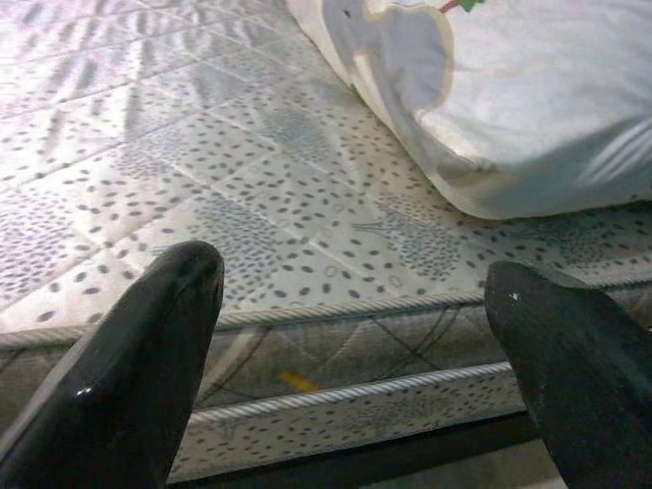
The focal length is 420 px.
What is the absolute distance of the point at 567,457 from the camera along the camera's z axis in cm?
7.2

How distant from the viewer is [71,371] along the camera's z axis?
5.9 cm

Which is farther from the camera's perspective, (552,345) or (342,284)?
(342,284)

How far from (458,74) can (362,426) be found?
30.0 cm

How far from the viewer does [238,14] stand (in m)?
0.692

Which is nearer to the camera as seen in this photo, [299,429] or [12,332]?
[12,332]

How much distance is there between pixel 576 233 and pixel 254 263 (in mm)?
299

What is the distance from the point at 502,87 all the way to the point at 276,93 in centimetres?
30.6

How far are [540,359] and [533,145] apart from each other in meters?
0.224

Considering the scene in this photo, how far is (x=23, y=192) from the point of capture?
0.317 m

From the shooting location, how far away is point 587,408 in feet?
0.217

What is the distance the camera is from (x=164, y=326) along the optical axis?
69 millimetres

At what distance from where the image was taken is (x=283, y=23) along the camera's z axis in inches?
27.39

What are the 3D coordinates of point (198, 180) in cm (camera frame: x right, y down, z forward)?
(-11.6, -5.6, 35.7)

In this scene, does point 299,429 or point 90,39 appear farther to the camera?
point 90,39

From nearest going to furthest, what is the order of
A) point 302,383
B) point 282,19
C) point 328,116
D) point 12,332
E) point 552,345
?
point 552,345 < point 12,332 < point 302,383 < point 328,116 < point 282,19

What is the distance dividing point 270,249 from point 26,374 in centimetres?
16.4

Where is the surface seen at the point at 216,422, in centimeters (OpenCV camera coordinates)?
(-8.3, 12.5, 29.4)

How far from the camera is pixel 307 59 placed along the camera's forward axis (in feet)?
1.981

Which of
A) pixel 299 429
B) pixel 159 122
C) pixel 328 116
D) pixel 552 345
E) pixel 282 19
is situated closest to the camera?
pixel 552 345

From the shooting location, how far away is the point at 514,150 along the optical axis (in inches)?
10.52

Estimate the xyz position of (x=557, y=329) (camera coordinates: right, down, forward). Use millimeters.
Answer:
(39, 15, 73)

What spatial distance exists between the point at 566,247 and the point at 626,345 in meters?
0.353
